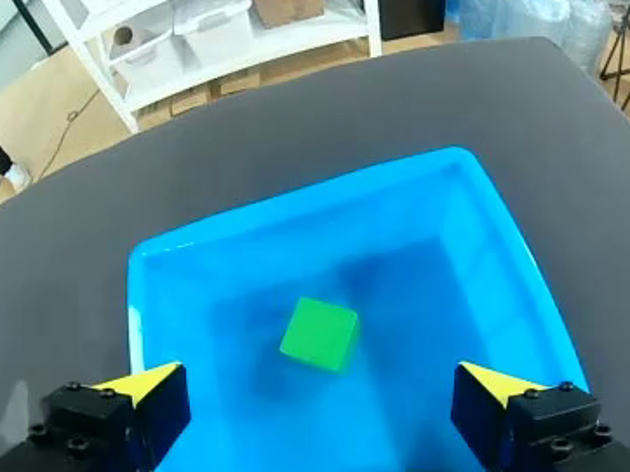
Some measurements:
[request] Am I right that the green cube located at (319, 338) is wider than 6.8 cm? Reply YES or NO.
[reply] NO
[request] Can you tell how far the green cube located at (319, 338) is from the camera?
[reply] ~165 mm
